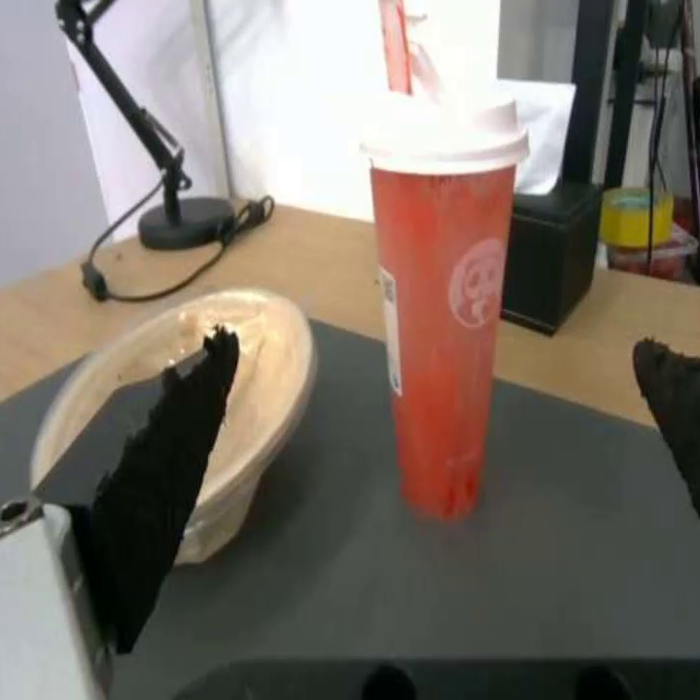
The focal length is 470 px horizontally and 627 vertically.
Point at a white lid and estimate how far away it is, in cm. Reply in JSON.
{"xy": [461, 134], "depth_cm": 21.5}
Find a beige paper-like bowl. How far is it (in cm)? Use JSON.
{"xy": [273, 356], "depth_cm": 37.1}
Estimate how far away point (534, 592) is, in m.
0.27
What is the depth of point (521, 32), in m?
0.66
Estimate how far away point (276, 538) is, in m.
0.30
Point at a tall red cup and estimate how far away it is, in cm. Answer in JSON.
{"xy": [441, 222], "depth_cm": 22.3}
